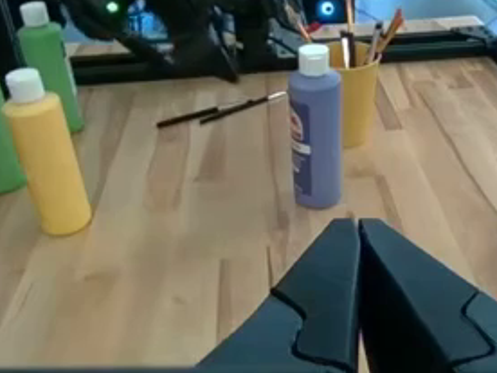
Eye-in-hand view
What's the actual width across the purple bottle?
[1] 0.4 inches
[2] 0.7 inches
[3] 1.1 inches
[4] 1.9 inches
4
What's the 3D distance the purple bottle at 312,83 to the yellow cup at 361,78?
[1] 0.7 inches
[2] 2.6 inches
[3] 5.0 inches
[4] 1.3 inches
3
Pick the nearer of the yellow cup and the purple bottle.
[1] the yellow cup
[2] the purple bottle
2
